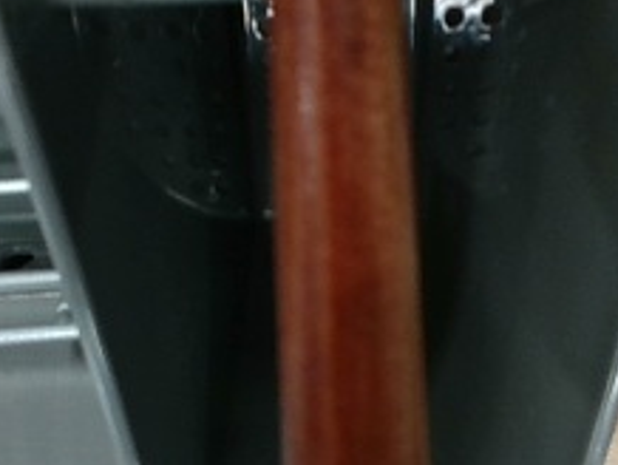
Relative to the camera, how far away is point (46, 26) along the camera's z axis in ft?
0.241

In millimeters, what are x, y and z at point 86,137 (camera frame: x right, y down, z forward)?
(-22, -9, 84)

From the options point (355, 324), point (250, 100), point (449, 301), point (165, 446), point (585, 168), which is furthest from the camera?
point (250, 100)

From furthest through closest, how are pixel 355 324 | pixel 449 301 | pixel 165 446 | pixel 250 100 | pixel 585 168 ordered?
pixel 250 100
pixel 449 301
pixel 165 446
pixel 585 168
pixel 355 324

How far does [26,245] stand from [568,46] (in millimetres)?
162

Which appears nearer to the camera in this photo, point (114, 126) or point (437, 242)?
point (114, 126)

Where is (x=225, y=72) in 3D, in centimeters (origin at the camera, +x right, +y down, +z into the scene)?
(-1.6, -3.1, 16.7)

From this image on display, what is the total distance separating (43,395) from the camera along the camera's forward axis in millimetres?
176

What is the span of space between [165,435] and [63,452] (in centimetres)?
6.3

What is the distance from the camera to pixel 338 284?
66 mm

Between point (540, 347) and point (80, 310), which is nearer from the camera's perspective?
point (80, 310)

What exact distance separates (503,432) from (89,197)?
72 millimetres

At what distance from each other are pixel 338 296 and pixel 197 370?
2.81 inches

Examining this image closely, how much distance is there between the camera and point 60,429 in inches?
6.66

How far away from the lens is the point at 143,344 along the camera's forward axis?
103mm

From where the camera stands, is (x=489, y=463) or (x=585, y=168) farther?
(x=489, y=463)

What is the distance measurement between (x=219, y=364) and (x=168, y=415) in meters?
0.041

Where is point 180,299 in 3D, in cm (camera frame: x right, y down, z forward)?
(-1.9, 1.0, 12.5)

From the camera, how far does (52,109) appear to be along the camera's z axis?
7.5 cm

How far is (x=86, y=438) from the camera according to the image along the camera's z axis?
167 mm

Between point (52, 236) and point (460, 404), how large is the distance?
8.4cm

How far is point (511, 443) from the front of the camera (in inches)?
4.81

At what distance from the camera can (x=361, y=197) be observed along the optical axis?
6.6 cm
